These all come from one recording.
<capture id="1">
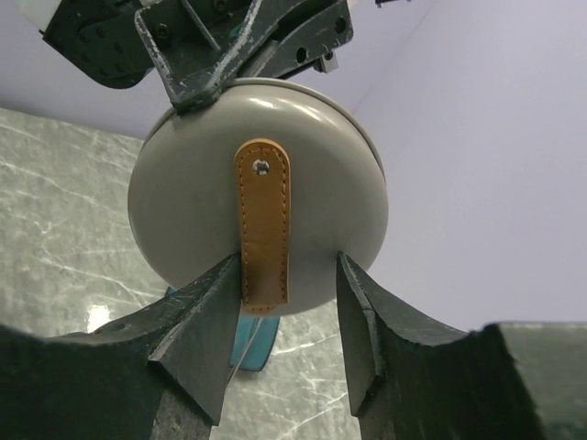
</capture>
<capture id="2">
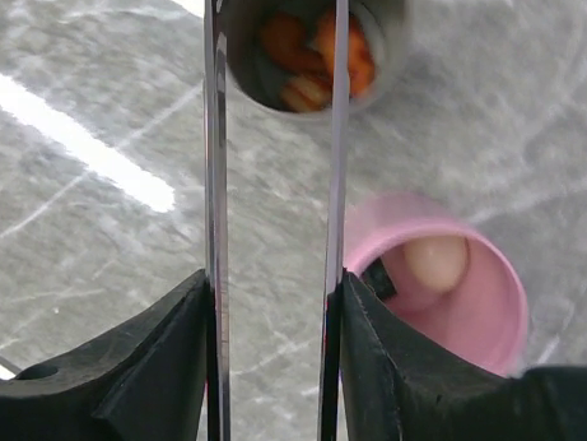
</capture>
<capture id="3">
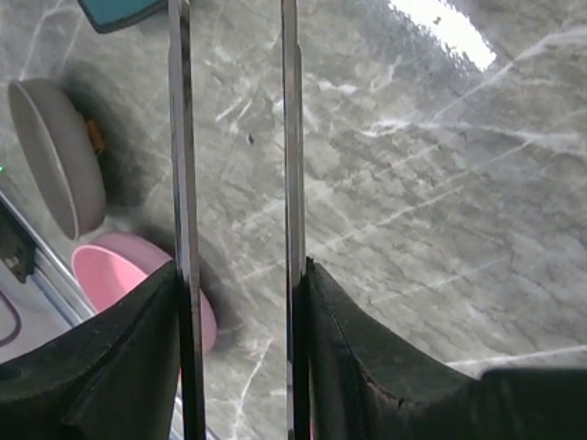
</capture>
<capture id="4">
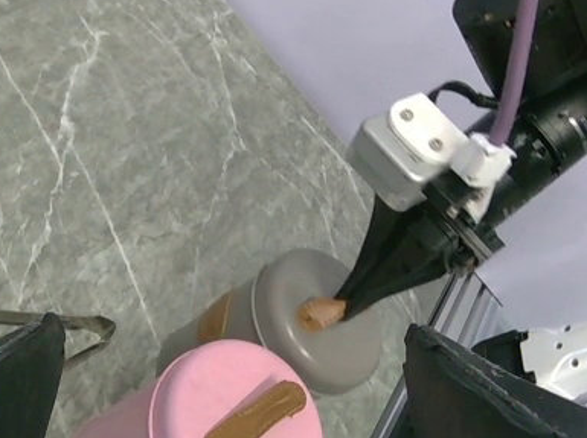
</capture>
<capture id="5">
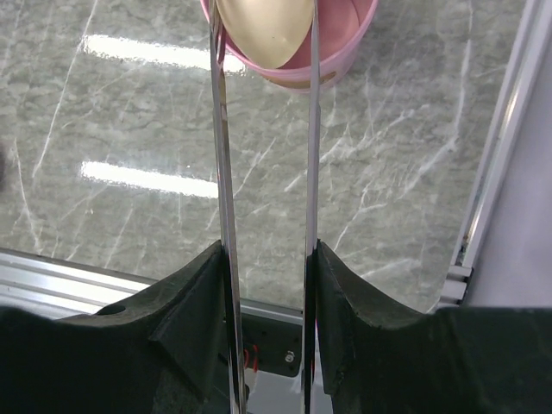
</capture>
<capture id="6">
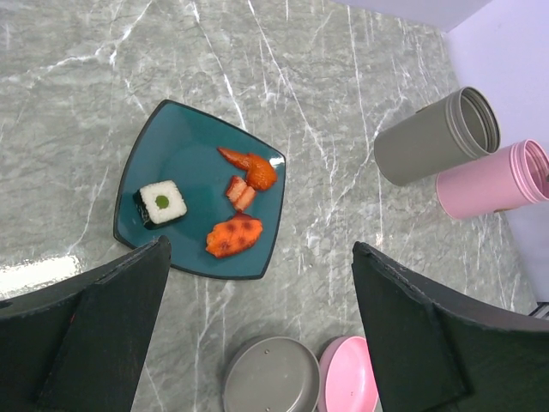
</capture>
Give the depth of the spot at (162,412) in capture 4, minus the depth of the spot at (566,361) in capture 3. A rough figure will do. 8 cm
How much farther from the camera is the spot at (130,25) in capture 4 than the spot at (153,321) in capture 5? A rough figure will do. 62 cm
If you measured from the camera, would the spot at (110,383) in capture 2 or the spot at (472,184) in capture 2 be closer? the spot at (110,383) in capture 2
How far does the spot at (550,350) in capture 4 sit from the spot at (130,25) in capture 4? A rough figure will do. 56 cm
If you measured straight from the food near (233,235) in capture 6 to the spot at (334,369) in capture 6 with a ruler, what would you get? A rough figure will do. 22 cm
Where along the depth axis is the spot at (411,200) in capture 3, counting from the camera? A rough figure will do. 23 cm
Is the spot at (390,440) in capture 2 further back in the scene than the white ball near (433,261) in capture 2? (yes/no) no
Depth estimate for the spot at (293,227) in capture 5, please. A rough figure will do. 38 cm
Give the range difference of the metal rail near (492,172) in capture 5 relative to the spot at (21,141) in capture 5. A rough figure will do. -6 cm
